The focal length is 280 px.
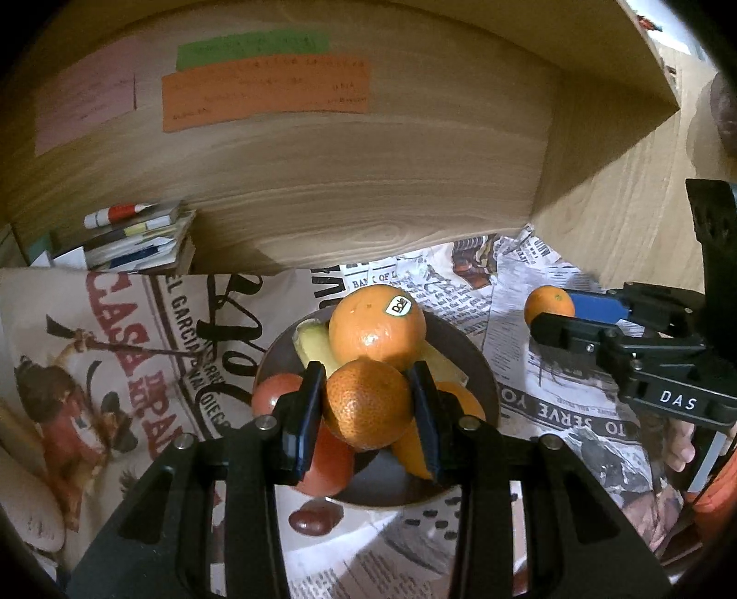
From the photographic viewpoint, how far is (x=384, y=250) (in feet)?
1.195

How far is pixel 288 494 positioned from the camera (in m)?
0.152

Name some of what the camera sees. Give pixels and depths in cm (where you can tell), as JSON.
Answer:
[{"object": "small dark fruit", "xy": [316, 515], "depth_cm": 13.2}, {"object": "marker", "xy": [123, 214]}, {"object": "wooden back wall", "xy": [369, 184], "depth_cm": 30.2}, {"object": "banana", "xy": [313, 353], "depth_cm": 20.9}, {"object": "mandarin", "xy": [367, 410], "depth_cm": 9.3}, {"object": "dark plate", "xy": [478, 369], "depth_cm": 22.8}]

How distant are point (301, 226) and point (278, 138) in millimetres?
101

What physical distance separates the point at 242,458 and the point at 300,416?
2.5 centimetres

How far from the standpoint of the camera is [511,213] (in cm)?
41.0

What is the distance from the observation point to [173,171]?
0.206 meters

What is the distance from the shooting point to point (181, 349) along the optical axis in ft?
0.616

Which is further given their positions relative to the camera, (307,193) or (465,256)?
(465,256)

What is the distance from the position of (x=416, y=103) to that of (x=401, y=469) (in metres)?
0.345

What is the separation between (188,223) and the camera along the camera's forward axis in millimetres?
207

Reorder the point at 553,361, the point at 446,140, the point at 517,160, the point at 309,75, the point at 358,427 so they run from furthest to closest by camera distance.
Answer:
the point at 517,160, the point at 446,140, the point at 553,361, the point at 309,75, the point at 358,427

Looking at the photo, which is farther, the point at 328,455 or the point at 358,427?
the point at 328,455

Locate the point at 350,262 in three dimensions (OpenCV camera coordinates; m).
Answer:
(-0.023, -0.043, 0.354)

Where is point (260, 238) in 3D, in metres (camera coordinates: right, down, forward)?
(-0.118, -0.064, 0.290)

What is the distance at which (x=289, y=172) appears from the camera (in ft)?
0.854

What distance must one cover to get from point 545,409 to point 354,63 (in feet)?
1.241

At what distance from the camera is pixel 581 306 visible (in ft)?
0.474
